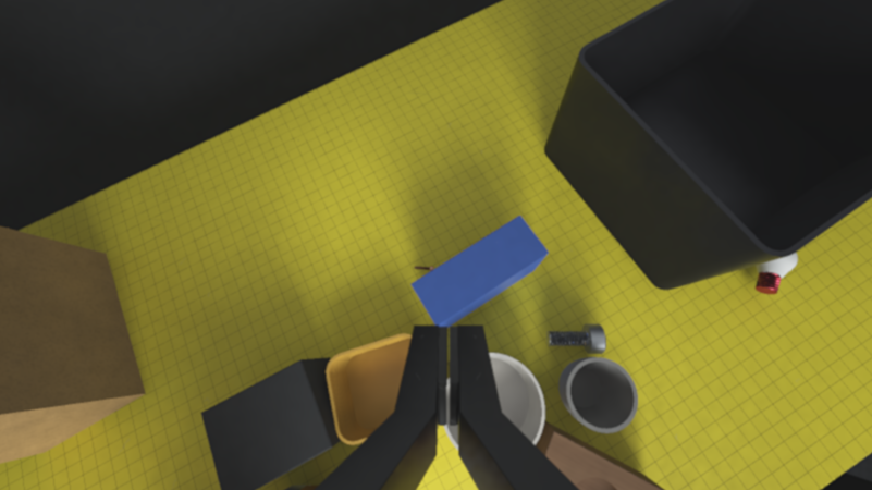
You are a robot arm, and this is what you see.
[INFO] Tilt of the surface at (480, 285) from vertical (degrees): 90
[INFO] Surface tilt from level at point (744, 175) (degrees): 0
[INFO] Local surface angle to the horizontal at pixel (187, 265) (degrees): 0
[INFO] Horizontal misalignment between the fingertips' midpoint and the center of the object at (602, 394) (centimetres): 10
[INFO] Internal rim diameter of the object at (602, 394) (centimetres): 4
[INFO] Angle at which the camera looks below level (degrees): 72
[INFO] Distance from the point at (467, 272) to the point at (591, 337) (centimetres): 11
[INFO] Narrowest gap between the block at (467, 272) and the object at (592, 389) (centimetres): 7
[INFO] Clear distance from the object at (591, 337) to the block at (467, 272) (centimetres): 5
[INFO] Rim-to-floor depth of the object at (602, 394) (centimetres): 4
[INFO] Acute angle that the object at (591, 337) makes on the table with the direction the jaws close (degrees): 0
